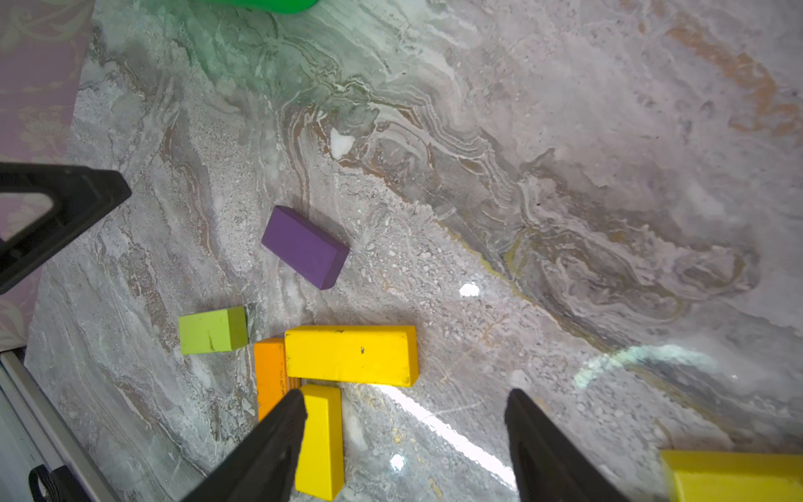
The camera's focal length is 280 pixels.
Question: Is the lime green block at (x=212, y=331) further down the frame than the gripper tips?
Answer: No

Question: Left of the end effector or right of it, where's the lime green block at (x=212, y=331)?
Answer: Left

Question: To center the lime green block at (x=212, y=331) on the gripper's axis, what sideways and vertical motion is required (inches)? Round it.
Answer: Left 6 inches / down 3 inches

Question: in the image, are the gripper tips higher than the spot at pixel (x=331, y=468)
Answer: Yes

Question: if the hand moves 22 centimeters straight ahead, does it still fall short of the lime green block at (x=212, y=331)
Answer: No

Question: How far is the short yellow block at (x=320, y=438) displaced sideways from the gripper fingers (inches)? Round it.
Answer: Left 2 inches

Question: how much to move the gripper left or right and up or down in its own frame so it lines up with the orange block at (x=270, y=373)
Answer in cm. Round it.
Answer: Left 9 centimeters / down 8 centimeters

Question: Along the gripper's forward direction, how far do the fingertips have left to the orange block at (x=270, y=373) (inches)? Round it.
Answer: About 3 inches

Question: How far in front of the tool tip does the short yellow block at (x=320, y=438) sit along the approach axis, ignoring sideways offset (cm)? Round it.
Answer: About 5 centimeters

